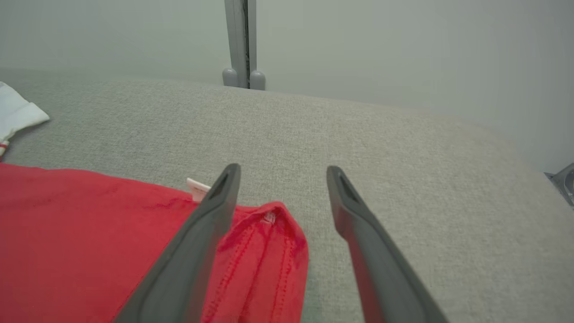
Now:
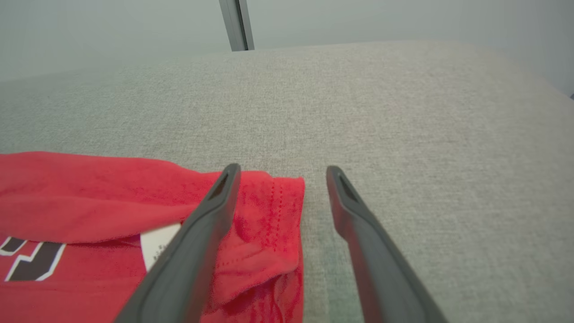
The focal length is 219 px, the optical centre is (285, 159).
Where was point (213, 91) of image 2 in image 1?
[196, 169]
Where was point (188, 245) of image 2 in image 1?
on the gripper
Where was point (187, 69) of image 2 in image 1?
[170, 117]
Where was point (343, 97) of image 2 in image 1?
hidden
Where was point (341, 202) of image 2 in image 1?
on the gripper
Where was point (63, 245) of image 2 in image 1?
out of view
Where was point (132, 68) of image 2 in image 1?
[104, 95]
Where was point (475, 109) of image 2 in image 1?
[499, 256]
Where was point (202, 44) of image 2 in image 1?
[198, 52]
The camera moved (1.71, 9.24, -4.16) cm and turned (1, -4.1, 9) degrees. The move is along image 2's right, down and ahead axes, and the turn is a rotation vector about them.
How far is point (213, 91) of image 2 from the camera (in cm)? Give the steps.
Match in image 1: (196, 169)
Lens distortion: small
Without the rotation = (196, 169) rotated by (-1, 4.1, -9) degrees = (216, 185)
Shift in y = 185 - 91 = 94 px
Pixels from centre = 185 - 159 = 26 px
Depth = (focal length · move down - pixels from centre · move ahead) / shift = (219 · 9.24 - 26 · (-4.16)) / 94 = (2023.56 - (-108.16)) / 94 = 2131.72 / 94 = 22.7 cm
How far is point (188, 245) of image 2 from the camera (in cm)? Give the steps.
Match in image 1: it moves with the camera, so can't triangulate
Depth by eye ≈ 6.6 cm
